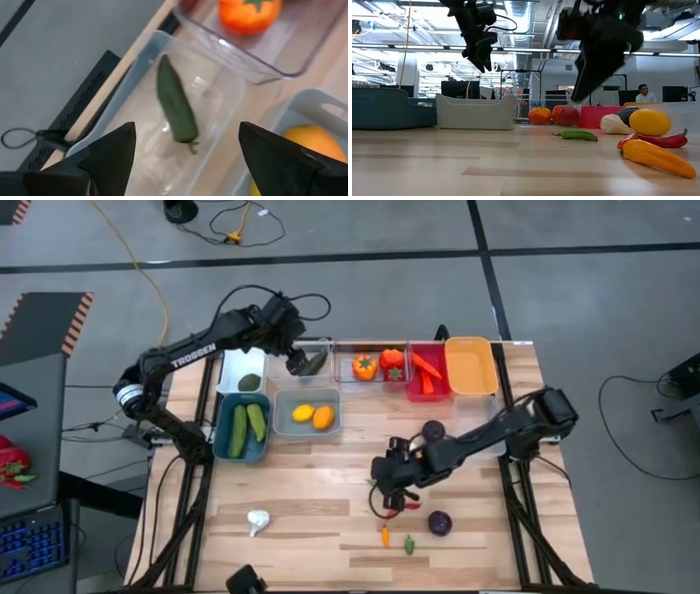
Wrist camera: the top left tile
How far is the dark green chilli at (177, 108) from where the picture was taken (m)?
0.265 m
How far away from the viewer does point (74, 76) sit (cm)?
125.2 cm
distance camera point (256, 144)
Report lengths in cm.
8.9 cm
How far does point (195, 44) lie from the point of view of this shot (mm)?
314 mm
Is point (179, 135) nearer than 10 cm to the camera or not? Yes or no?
no
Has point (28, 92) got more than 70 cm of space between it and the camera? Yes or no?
yes
